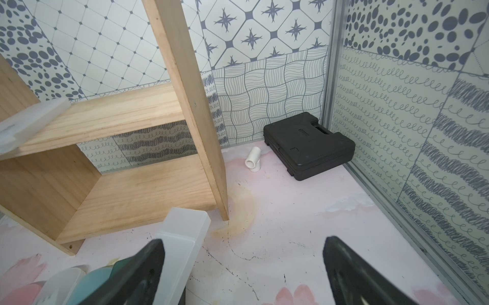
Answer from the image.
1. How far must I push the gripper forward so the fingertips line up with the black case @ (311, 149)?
14.5 in
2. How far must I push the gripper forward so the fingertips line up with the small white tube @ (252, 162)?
15.4 in
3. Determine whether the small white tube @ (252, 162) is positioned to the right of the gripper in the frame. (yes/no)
Yes
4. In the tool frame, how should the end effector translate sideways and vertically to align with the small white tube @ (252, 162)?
Right by 1.1 in; down by 7.2 in
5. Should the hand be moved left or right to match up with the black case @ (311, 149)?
Right
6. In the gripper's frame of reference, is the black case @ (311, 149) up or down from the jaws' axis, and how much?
Down by 5.0 in
